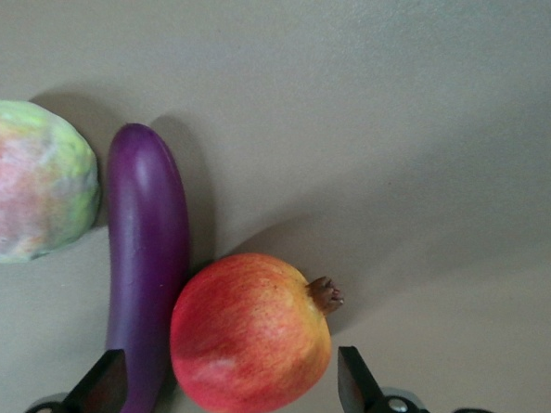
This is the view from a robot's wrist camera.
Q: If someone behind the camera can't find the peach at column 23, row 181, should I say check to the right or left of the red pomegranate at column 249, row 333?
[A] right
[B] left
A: B
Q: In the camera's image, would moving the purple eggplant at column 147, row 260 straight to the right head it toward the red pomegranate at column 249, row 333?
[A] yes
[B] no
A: A
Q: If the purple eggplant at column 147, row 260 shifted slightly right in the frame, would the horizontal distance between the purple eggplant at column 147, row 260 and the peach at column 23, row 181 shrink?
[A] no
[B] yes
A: A
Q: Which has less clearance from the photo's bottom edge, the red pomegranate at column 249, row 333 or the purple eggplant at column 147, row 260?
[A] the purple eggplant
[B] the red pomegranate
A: B
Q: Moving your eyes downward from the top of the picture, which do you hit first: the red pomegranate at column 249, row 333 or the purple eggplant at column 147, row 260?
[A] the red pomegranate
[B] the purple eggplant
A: B
